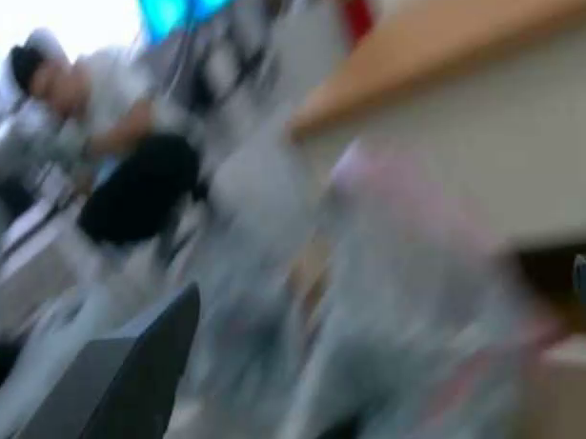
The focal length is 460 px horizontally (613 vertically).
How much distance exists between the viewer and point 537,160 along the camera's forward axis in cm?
41.2

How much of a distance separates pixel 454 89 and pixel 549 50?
88 mm

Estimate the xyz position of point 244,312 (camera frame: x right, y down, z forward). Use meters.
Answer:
(-0.104, 0.156, 1.053)

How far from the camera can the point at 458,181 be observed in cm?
47.1

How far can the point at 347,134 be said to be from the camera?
0.52 meters

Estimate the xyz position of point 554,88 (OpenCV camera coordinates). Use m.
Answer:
(0.223, -0.085, 0.373)

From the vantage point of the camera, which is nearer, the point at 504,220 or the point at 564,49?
the point at 564,49

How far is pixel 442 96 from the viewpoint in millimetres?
435

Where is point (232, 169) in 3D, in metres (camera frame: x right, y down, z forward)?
(-0.329, -0.214, 2.714)

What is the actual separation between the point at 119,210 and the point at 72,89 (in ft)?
1.23

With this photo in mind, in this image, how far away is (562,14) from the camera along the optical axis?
1.088 feet

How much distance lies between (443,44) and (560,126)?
0.393ft

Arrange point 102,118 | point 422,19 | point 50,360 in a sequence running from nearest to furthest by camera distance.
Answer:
point 422,19 < point 50,360 < point 102,118

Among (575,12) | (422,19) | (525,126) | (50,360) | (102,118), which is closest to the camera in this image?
(575,12)

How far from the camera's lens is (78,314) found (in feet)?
4.63

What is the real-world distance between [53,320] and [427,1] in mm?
1231

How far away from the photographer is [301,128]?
555mm

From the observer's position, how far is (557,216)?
426 millimetres

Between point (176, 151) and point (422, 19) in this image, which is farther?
point (176, 151)

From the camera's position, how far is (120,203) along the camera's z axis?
1.95 m

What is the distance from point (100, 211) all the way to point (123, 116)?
0.967 ft

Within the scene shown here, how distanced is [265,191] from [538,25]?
1.76m

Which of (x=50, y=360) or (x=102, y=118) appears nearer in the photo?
(x=50, y=360)
